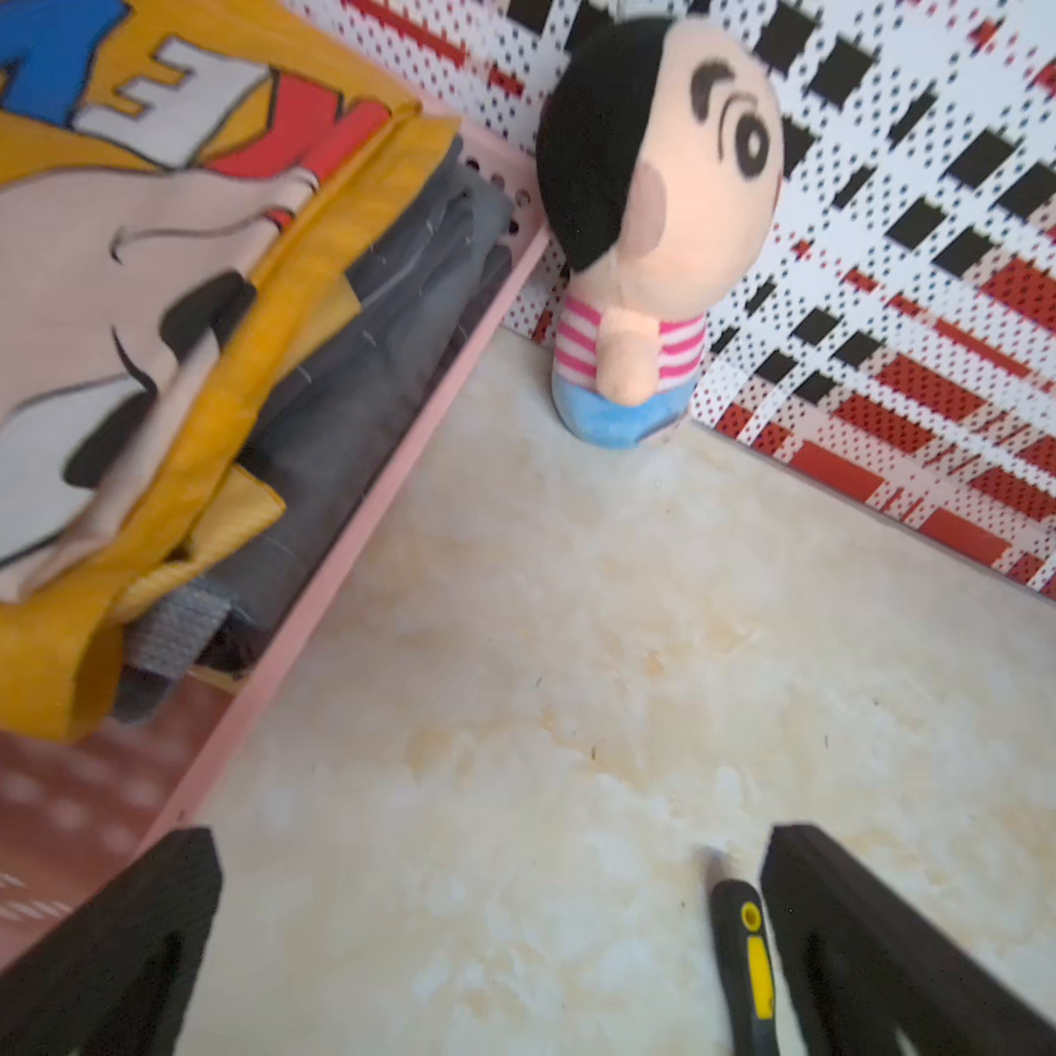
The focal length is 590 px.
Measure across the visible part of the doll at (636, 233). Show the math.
Actual size ~ 8.6 cm
Opposite edges: (554, 233), (766, 233)
Apparent size = 766 - 554 = 212 px
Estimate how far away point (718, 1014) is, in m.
0.210
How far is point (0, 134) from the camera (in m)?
0.187
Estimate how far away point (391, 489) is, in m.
0.171
